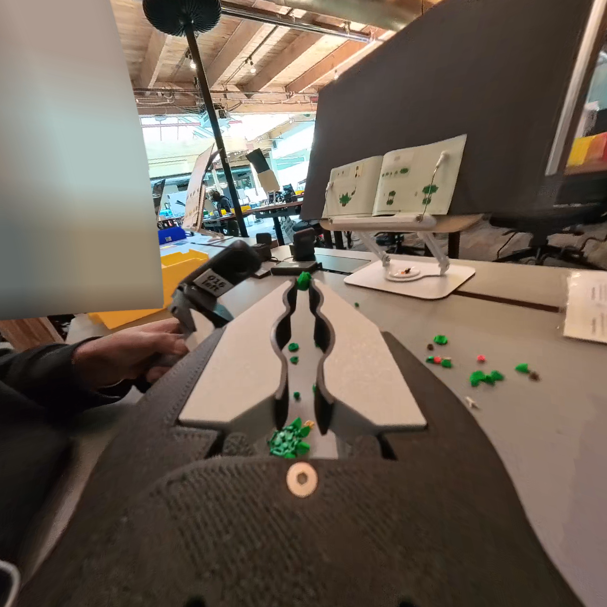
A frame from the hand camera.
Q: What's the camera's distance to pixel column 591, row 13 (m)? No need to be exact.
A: 0.24 m
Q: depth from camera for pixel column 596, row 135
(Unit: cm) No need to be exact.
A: 105 cm
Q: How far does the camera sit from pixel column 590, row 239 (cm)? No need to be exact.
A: 226 cm
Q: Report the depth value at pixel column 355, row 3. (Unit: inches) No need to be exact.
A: 112 in
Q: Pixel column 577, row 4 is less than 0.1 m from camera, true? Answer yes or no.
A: No
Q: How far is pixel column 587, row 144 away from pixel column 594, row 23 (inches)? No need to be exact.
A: 52 in
